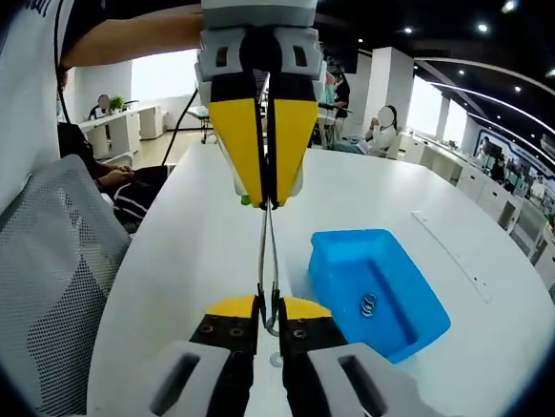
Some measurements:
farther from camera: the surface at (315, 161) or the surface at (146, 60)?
The surface at (146, 60).
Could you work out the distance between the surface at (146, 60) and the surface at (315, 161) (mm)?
4691 millimetres.
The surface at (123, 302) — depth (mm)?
160 millimetres.
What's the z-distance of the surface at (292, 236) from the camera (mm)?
304 millimetres.
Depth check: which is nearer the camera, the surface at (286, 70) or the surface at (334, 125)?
The surface at (286, 70).
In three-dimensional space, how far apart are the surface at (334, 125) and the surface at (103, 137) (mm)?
3487 millimetres.
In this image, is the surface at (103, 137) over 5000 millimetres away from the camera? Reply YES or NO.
NO.
